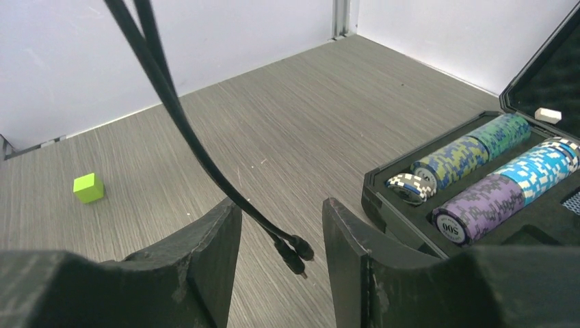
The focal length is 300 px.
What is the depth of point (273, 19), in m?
0.64
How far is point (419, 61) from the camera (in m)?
0.57
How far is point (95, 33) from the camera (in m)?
0.49
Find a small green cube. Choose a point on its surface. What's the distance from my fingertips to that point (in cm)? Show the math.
Where the fingertips would meet: pixel (280, 203), depth ≈ 14.9 cm
Small green cube: pixel (89, 187), depth ≈ 36.7 cm
Forward = object depth - fingertip depth = 36.7 - 14.9 = 21.8 cm
Right of the fingertips ≈ -24.3 cm
Down from the fingertips ≈ 0.7 cm
Straight-line distance = √(forward² + right² + down²) = √(21.8² + (-24.3)² + 0.7²) = 32.7 cm
